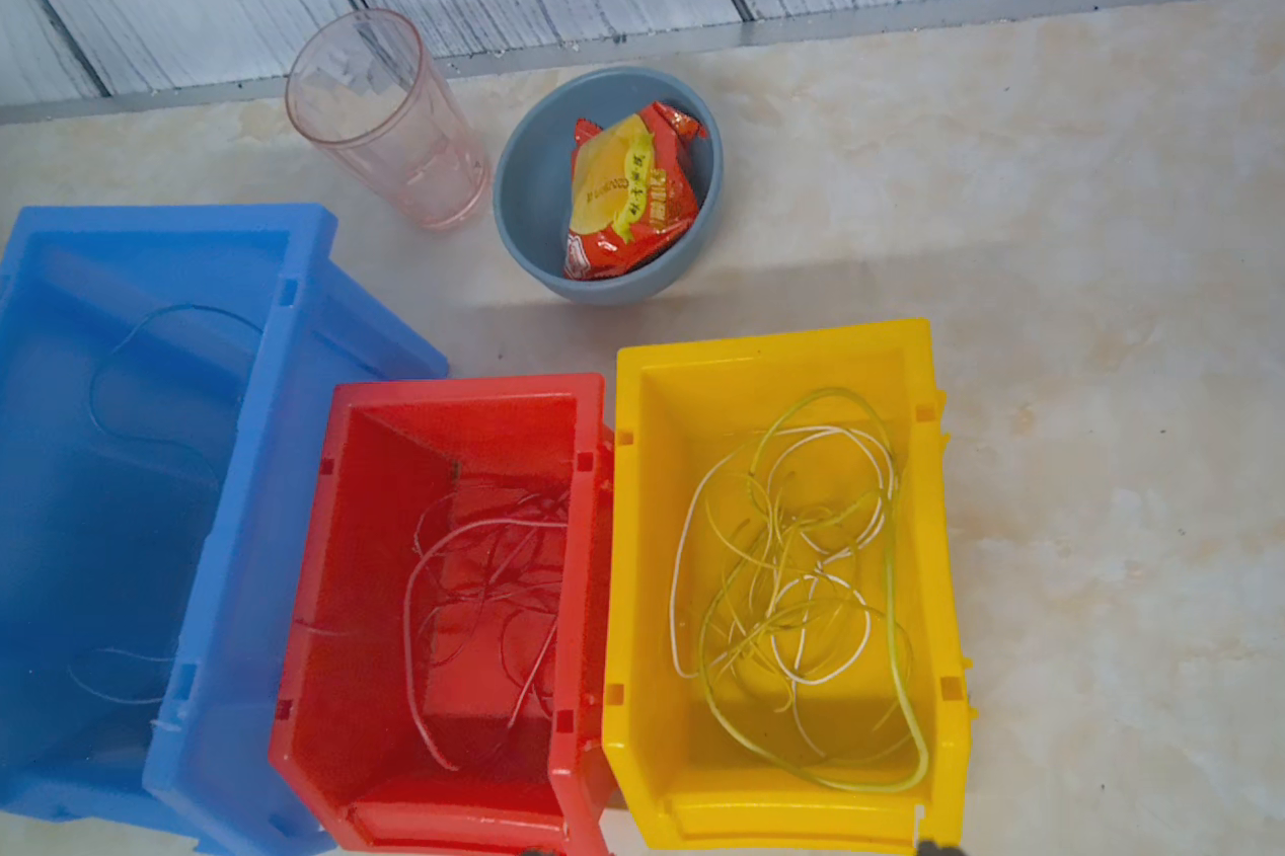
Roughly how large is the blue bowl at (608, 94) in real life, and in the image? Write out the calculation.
Physical size ≈ 12.2 cm
Edges: (608, 69), (608, 304)
Size in pixels = 304 − 69 = 235 px
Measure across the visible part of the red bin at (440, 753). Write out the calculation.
Physical size ≈ 12.2 cm
Edges: (292, 624), (605, 624)
Size in pixels = 605 − 292 = 313 px
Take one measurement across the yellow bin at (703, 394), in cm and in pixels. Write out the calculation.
Physical size ≈ 11.8 cm
Edges: (611, 587), (951, 587)
Size in pixels = 951 − 611 = 340 px
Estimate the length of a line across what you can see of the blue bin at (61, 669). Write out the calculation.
Physical size ≈ 24.8 cm
Edges: (71, 818), (217, 207)
Size in pixels = √((217 − 71)² + (818 − 207)²) = 628 px
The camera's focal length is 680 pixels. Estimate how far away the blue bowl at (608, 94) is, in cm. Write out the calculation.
Distance from the camera = focal length × physical size / size in pixels = 680 × 12.2 / 235 = 35.3 cm
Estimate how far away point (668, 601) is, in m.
0.277
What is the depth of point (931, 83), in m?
0.364
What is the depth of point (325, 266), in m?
0.270
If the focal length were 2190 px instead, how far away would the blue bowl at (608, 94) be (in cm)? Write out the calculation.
Distance from the camera = focal length × physical size / size in pixels = 2190 × 12.2 / 235 = 113.7 cm
